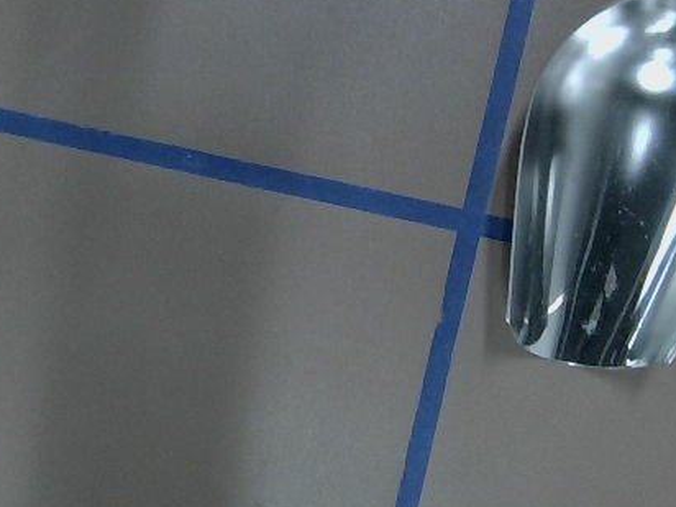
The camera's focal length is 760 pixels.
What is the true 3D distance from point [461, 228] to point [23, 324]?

about 19.2 centimetres

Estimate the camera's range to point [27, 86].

about 32.1 centimetres

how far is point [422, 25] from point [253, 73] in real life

about 7.4 centimetres

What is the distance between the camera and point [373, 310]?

about 32.5 centimetres

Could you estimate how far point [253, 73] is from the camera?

about 32.3 centimetres

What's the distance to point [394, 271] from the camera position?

about 32.5 centimetres

